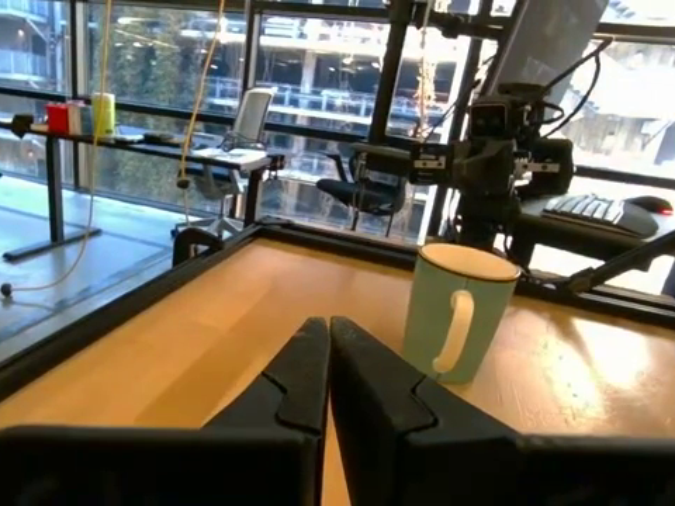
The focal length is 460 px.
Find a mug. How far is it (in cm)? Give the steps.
Location: (463, 281)
Opposite edges: (409, 303), (497, 325)
Size in the image = √((497 - 409)² + (325 - 303)²) = 91 px
Physical size ≈ 8.3 cm
Distance = focal length × physical size / size in the image = 460 × 8.3 / 91 = 42.0 cm
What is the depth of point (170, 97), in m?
3.447
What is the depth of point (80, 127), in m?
2.404
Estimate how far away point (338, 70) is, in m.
3.092
